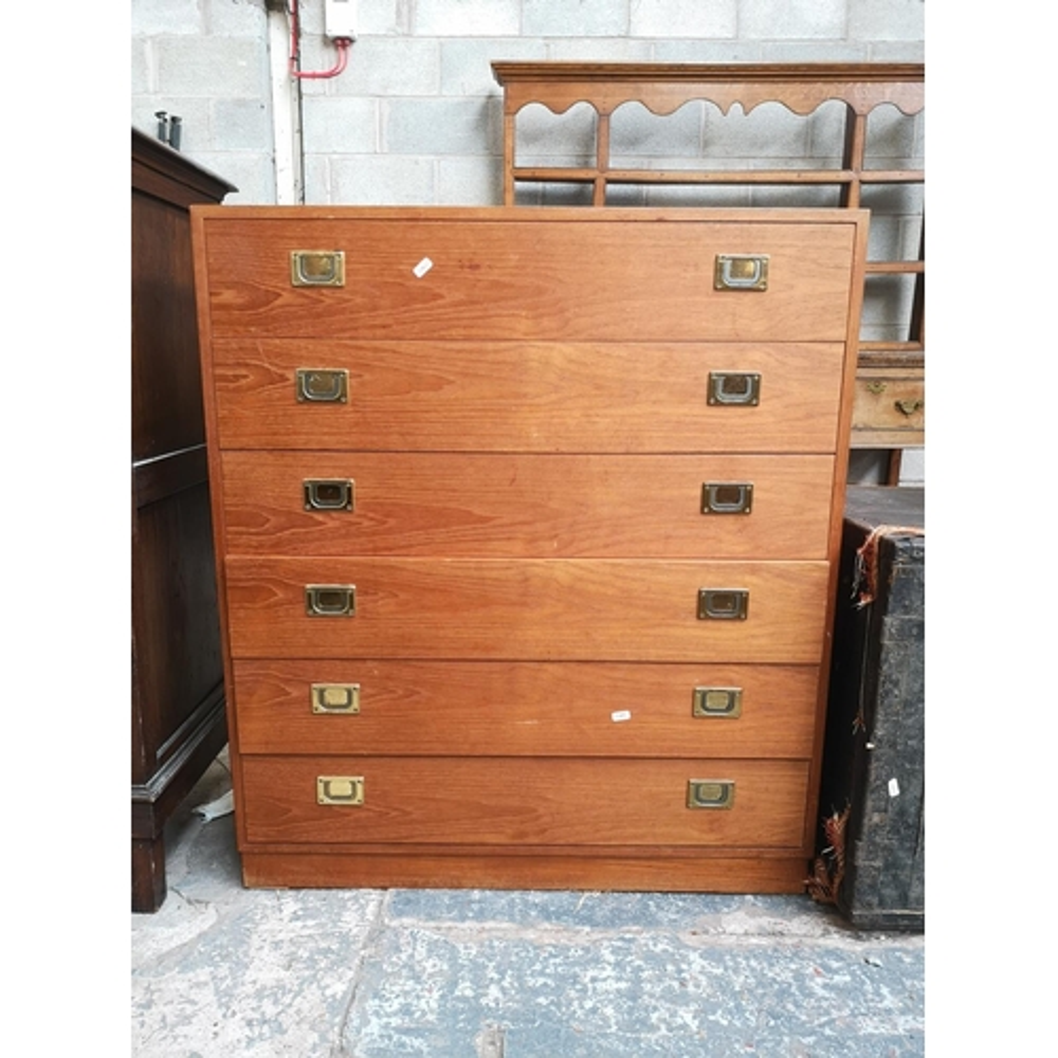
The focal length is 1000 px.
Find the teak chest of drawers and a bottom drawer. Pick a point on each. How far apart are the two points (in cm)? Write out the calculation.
Teak chest of drawers: pixel (530, 538), depth ~ 146.0 cm
Bottom drawer: pixel (523, 800), depth ~ 154.0 cm
Offset across the image ~ 40.5 cm
Depth offset = 154.0 - 146.0 = 8.0 cm
Distance = sqrt(offset across the image**2 + depth offset**2) = sqrt(40.5**2 + 8.0**2) = 41.3 cm
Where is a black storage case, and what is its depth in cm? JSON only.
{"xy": [881, 712], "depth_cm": 143.2}
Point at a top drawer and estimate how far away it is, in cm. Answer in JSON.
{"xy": [525, 271], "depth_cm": 138.8}
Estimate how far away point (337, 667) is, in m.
1.502
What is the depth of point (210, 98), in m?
2.001
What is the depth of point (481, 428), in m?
1.427
